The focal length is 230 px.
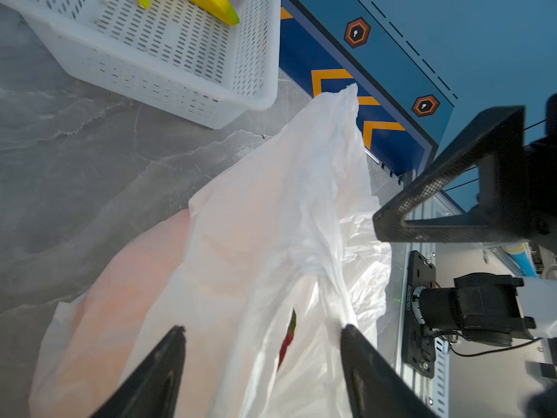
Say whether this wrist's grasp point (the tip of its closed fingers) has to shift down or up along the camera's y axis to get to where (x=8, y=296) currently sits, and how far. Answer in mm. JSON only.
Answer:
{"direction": "down", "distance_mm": 20}

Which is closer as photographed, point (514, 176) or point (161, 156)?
point (514, 176)

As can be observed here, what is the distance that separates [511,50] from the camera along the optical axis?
1.285 feet

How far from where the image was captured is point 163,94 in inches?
10.32

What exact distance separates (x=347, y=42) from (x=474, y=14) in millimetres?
189

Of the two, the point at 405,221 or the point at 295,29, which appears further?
the point at 295,29

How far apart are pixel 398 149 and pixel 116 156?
58.6 cm

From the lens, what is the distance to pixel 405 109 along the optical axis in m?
0.513

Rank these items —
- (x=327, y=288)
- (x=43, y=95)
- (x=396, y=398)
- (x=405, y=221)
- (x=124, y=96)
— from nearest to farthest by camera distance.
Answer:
(x=396, y=398) < (x=327, y=288) < (x=405, y=221) < (x=43, y=95) < (x=124, y=96)

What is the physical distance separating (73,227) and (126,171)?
7.7 cm

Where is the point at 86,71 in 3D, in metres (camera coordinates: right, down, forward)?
(-0.210, -0.140, 0.241)

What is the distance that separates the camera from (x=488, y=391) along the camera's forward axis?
49.8 cm

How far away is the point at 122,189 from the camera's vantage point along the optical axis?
25.5 centimetres

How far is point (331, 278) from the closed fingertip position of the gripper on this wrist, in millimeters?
39

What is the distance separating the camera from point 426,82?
0.463 m

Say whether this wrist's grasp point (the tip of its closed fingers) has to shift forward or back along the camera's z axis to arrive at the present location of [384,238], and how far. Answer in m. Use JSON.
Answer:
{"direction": "forward", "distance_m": 0.035}

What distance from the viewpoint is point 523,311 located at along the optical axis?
32.3 cm

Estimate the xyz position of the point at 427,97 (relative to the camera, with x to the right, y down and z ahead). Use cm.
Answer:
(29.5, -20.8, 48.3)

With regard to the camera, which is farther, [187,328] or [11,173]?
[11,173]

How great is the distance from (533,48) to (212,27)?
51.0 cm

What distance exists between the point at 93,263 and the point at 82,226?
0.037 meters

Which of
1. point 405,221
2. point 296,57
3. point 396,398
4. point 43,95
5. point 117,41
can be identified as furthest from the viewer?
point 296,57

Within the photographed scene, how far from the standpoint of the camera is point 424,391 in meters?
0.406

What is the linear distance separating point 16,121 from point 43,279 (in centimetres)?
15.6

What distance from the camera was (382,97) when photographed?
511mm

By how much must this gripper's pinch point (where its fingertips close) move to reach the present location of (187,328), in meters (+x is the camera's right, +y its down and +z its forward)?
(-0.043, 0.011, 0.031)

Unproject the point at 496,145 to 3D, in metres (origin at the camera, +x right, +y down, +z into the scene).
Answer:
(0.102, -0.028, 0.116)
